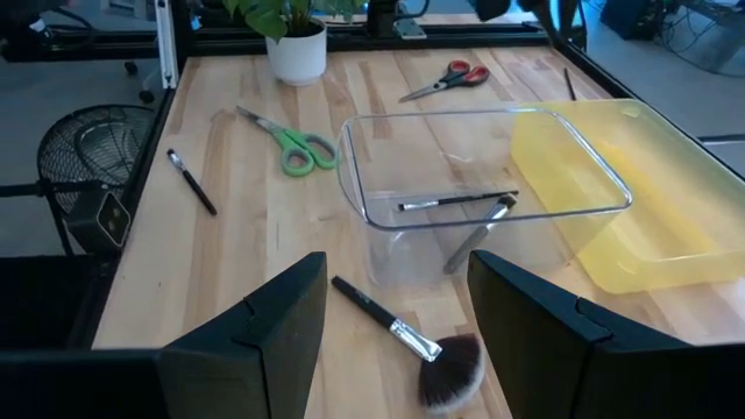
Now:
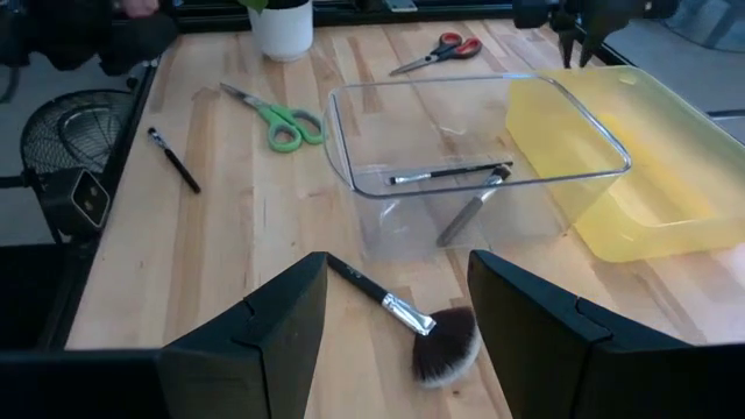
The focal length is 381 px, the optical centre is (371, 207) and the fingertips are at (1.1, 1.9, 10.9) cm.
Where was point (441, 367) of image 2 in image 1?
[446, 393]
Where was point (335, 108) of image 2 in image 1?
[349, 140]
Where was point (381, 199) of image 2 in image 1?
[391, 231]
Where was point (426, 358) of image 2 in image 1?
[432, 385]
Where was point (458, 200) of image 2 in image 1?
[465, 231]
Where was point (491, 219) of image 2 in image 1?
[496, 246]
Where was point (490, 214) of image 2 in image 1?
[495, 242]
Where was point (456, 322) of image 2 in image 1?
[461, 350]
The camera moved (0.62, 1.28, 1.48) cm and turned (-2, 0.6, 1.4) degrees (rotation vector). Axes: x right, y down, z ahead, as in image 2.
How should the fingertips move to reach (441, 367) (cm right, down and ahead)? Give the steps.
Same point in image 1: (446, 393)
Lens distortion: small
With the camera's turn undone = (446, 393) rotated by (2, -0.6, -1.4) degrees = (445, 375)
Parallax in y = 375 - 367 = 8 px, too small to triangulate
Depth by eye ≈ 28.2 cm
Right of the camera = (x - centre x) · depth / focal length = (441 - 371) · 28.2 / 381 = 5.2 cm
Down from the camera = (y - centre y) · depth / focal length = (367 - 207) · 28.2 / 381 = 11.8 cm
Offset = (right, down, depth) - fingertips = (5.2, 11.8, 28.2) - (1.1, 1.9, 10.9) = (4.1, 9.9, 17.3) cm
Between the fingers? no
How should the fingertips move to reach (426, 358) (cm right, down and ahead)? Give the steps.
Same point in image 1: (432, 385)
Lens distortion: small
With the camera's turn undone = (432, 385) rotated by (2, -0.6, -1.4) degrees = (431, 367)
Parallax in y = 367 - 358 = 9 px, too small to triangulate
Depth by eye ≈ 28.6 cm
Right of the camera = (x - centre x) · depth / focal length = (426 - 371) · 28.6 / 381 = 4.1 cm
Down from the camera = (y - centre y) · depth / focal length = (358 - 207) · 28.6 / 381 = 11.3 cm
Offset = (right, down, depth) - fingertips = (4.1, 11.3, 28.6) - (1.1, 1.9, 10.9) = (3.0, 9.4, 17.7) cm
Between the fingers? no
